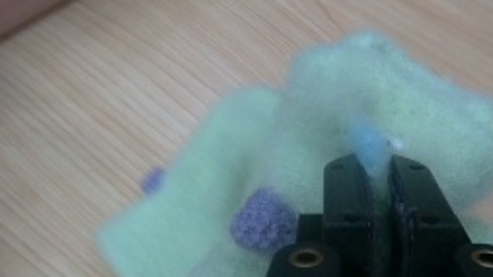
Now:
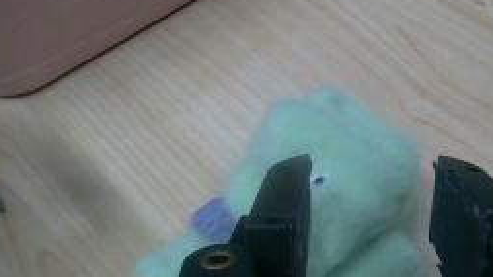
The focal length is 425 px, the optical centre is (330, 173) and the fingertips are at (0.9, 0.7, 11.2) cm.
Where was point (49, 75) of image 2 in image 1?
out of view
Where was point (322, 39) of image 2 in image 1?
[242, 12]
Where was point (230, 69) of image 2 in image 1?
[153, 41]
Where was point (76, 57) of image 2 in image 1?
out of view
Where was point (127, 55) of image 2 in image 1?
[46, 31]
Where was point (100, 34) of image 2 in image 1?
[15, 9]
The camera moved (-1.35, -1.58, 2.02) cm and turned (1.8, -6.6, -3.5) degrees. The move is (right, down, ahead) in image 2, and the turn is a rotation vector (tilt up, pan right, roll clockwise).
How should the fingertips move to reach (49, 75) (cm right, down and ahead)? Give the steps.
Same point in image 1: out of view, so can't triangulate
Depth by eye ≈ 23.2 cm
Right of the camera ≈ -15.5 cm
Down from the camera ≈ -5.4 cm
From the fingertips = (right, down, depth) − fingertips = (-15.5, -5.4, 23.2) − (0.9, 0.7, 11.2) = (-16.4, -6.1, 12.0) cm
Between the fingers? no
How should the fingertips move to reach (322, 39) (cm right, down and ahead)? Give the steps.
Same point in image 1: (242, 12)
Lens distortion: small
Corrected for the turn = (242, 12) rotated by (-1.8, 6.6, 3.5) degrees = (302, 26)
Shift in x = 302 − 322 = -20 px
Pixels from centre = 302 − 330 = -28 px
Depth = (focal length × move right − pixels from centre × move ahead) / shift = (425 × (-1.35) − (-28) × 2.02) / (-20) = (-573.75 − (-56.56)) / (-20) = -517.19 / (-20) = 25.9 cm
Right of the camera = (x − centre x) × depth / focal length = (322 − 330) × 25.9 / 425 = -0.5 cm
Down from the camera = (y − centre y) × depth / focal length = (39 − 173) × 25.9 / 425 = -8.2 cm
From the fingertips = (right, down, depth) − fingertips = (-0.5, -8.2, 25.9) − (0.9, 0.7, 11.2) = (-1.4, -8.9, 14.7) cm
Between the fingers? no
